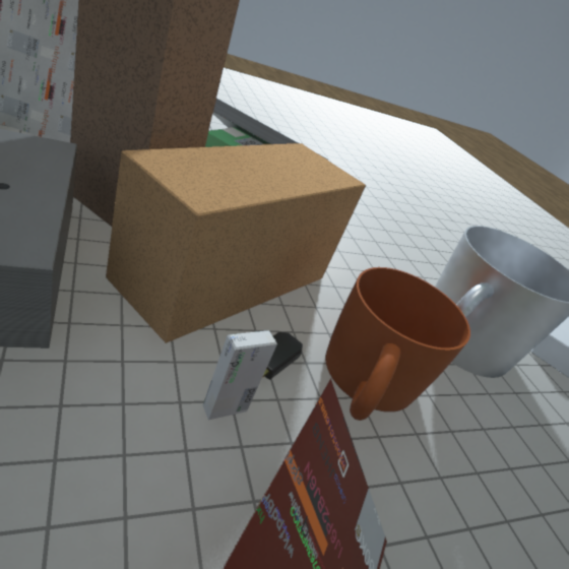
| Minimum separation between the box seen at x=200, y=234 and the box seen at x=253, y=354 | 4.5cm |
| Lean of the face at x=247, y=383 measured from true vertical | 0 deg |
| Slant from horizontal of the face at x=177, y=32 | 90 deg |
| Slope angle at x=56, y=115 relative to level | 74 deg |
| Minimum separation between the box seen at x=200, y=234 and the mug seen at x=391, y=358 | 4.7cm |
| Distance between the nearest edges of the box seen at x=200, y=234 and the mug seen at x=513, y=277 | 7.9cm |
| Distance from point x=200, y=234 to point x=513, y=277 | 27.2cm |
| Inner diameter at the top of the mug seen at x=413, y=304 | 6.9cm |
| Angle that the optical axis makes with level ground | 34 deg |
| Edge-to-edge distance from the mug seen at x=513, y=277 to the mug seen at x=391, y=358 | 0.4cm |
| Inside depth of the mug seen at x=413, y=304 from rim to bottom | 5.7cm |
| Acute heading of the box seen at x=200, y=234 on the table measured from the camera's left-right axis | 47 deg |
